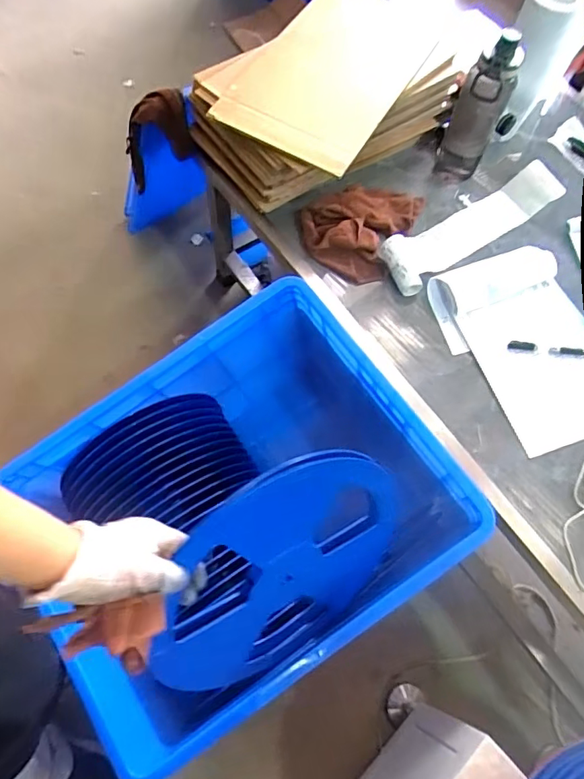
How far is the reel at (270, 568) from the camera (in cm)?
59.5
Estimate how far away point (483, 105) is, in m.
0.869
